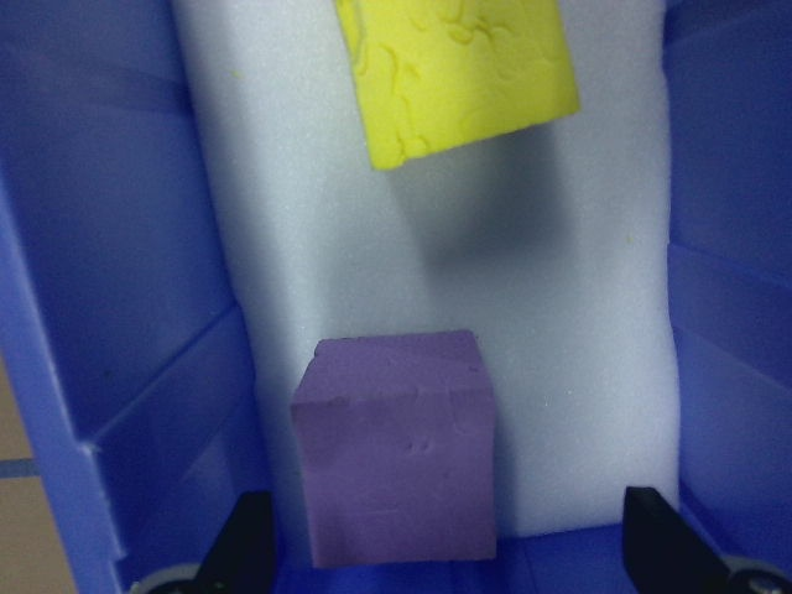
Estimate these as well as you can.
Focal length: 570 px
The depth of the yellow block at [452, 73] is 14.8 centimeters.
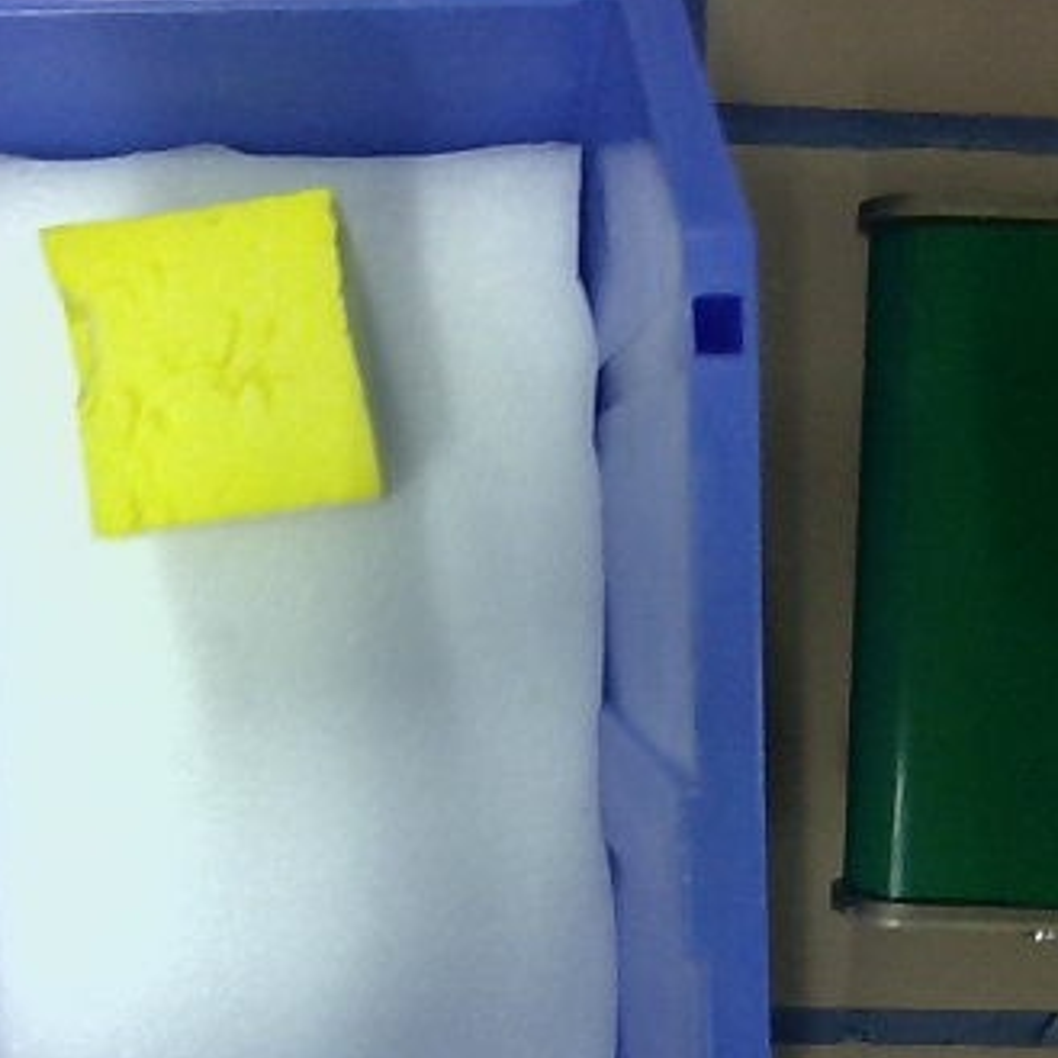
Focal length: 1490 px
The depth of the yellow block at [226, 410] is 29.3 centimeters.
